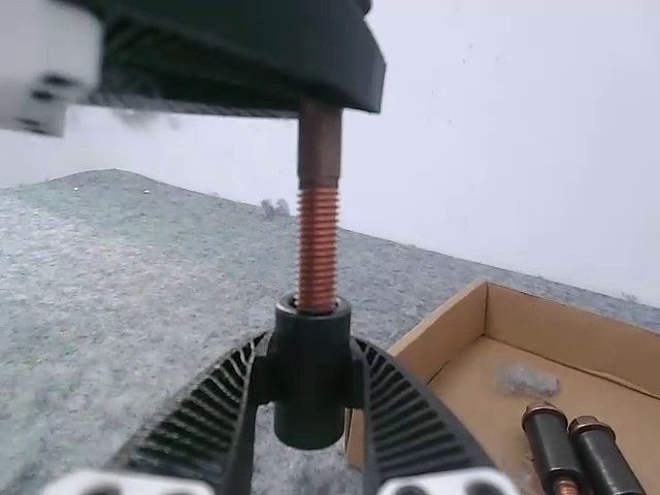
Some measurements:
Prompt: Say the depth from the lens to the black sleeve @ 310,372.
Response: Roughly 10.7 centimeters.

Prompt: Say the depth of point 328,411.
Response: Roughly 11.0 centimeters.

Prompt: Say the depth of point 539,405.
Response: Roughly 22.5 centimeters.

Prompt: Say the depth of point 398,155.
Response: Roughly 46.4 centimeters.

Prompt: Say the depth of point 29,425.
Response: Roughly 21.4 centimeters.

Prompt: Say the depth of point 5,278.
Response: Roughly 35.1 centimeters.

